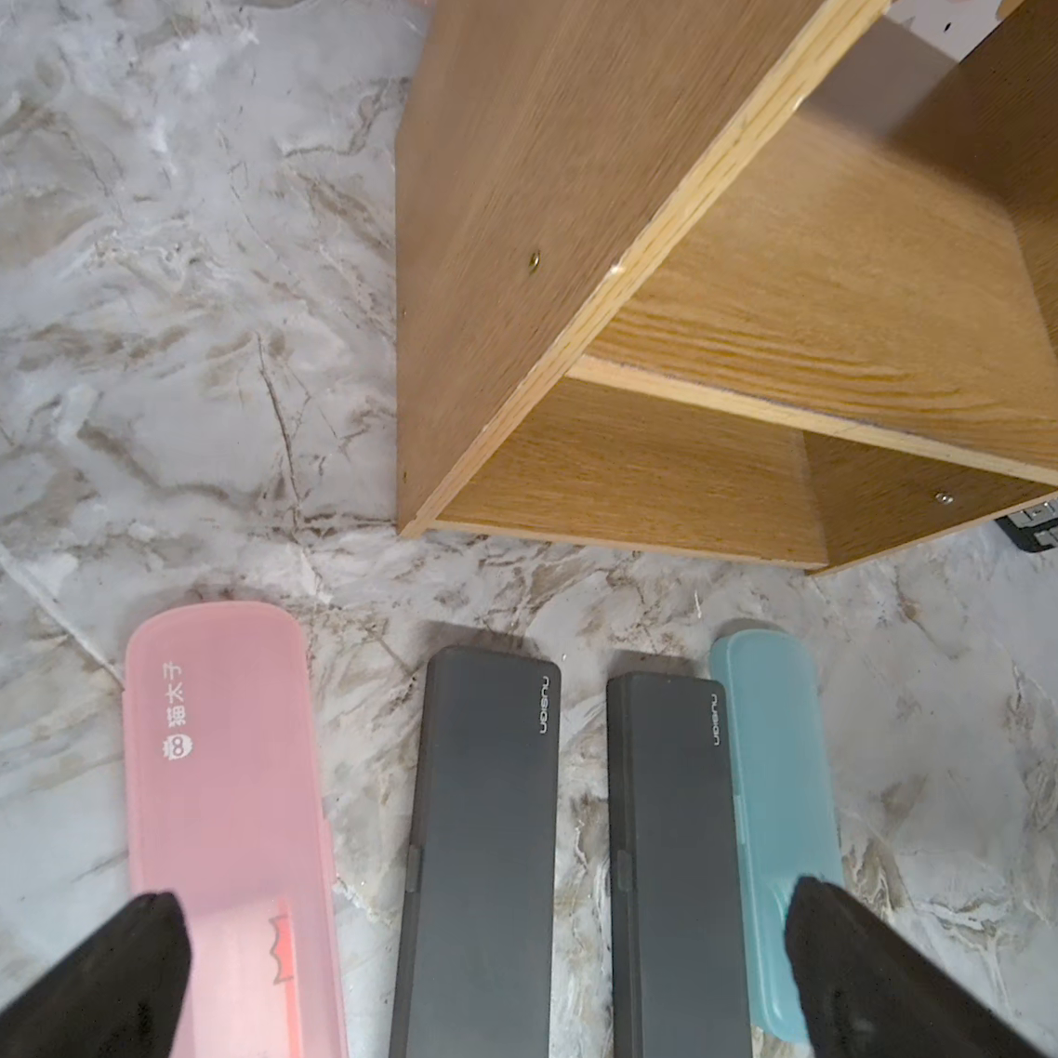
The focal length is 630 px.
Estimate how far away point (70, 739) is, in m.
0.261
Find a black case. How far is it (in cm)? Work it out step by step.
Position in the image: (476, 928)
Edges: (407, 873), (554, 880)
Apparent span = sqrt((554 - 407)^2 + (880 - 873)^2) = 147 px
True span ≈ 7.0 cm
Depth = focal length * true span / apparent span = 630 * 7.0 / 147 = 30.0 cm
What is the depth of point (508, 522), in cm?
34.5
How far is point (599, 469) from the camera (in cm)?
37.9
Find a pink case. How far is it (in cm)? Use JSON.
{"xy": [229, 835], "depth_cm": 25.8}
